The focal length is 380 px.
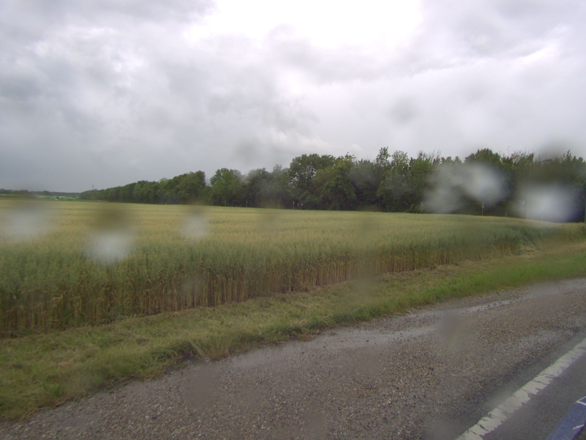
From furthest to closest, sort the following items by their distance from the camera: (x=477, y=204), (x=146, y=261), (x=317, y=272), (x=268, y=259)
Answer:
(x=477, y=204), (x=317, y=272), (x=268, y=259), (x=146, y=261)

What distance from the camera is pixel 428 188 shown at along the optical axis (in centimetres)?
7266

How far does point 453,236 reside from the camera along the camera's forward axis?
42.2ft

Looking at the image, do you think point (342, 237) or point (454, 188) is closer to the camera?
point (342, 237)

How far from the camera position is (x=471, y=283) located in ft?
26.1

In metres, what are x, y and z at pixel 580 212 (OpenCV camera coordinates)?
(44.32, -1.06, 58.65)

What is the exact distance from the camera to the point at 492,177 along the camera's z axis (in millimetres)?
62094

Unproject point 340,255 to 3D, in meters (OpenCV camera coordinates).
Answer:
(1.21, 0.87, 9.52)

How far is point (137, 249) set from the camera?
6761 millimetres

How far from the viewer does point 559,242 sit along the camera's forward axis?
1971cm

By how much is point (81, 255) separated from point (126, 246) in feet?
2.68

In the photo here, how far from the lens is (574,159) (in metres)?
59.1

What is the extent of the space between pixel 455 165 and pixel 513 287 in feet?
227

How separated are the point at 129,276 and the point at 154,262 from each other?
1.45 feet

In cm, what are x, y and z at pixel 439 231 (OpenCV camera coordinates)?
(536, 41, 1390)

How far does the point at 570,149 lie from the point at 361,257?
81939 mm

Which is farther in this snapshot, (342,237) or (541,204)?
(541,204)

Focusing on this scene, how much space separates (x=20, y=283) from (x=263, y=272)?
402 cm

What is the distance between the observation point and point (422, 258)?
38.6 feet

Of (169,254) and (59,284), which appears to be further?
(169,254)

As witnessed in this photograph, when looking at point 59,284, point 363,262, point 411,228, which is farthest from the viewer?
point 411,228

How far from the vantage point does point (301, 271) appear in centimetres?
831

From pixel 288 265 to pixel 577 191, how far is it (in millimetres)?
63563
